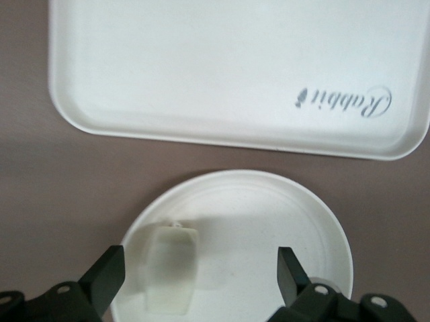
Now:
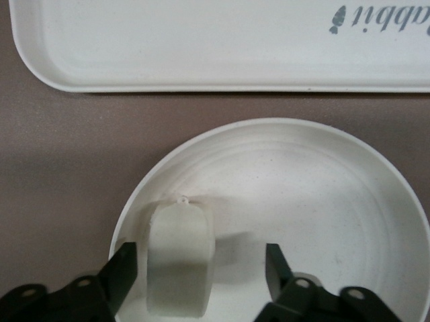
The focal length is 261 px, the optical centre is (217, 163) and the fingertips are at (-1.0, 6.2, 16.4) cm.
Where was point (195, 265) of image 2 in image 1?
[184, 274]
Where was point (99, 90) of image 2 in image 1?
[114, 134]
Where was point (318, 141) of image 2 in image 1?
[280, 186]
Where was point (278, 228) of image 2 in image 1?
[246, 248]
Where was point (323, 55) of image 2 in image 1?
[289, 122]
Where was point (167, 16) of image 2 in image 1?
[175, 81]
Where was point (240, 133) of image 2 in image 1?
[224, 178]
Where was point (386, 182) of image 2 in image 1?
[325, 219]
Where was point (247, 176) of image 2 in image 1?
[225, 207]
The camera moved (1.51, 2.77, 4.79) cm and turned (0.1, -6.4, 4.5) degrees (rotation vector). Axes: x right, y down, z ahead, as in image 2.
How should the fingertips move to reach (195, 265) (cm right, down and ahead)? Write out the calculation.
Same point in image 1: (184, 274)
Lens distortion: small
With the camera's turn undone = (184, 274) rotated by (-0.1, 6.4, -4.5) degrees = (222, 275)
Shift in x = 222 − 195 = 27 px
Pixels from centre = 222 − 217 = 5 px
Depth = (focal length × move right − pixels from centre × move ahead) / shift = (261 × 1.51 − 5 × 4.79) / 27 = (394.11 − 23.95) / 27 = 370.16 / 27 = 13.7 cm
Right of the camera = (x − centre x) × depth / focal length = (195 − 217) × 13.7 / 261 = -1.2 cm
Down from the camera = (y − centre y) × depth / focal length = (265 − 163) × 13.7 / 261 = 5.4 cm
From the fingertips = (right, down, depth) − fingertips = (-1.2, 5.4, 13.7) − (-1.0, 6.2, 16.4) = (-0.2, -0.8, -2.7) cm
Between the fingers? maybe
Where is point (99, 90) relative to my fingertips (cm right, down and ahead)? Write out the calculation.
Same point in image 1: (114, 134)
Lens distortion: small
With the camera's turn undone = (114, 134) rotated by (-0.1, 6.4, -4.5) degrees = (145, 142)
Shift in y = 142 − 90 = 52 px
Pixels from centre = 142 − 163 = -21 px
Depth = (focal length × move down − pixels from centre × move ahead) / shift = (261 × 2.77 − (-21) × 4.79) / 52 = (722.97 − (-100.59)) / 52 = 823.56 / 52 = 15.8 cm
Right of the camera = (x − centre x) × depth / focal length = (99 − 217) × 15.8 / 261 = -7.1 cm
Down from the camera = (y − centre y) × depth / focal length = (90 − 163) × 15.8 / 261 = -4.4 cm
From the fingertips = (right, down, depth) − fingertips = (-7.1, -4.4, 15.8) − (-1.0, 6.2, 16.4) = (-6.1, -10.6, -0.6) cm
Between the fingers? no
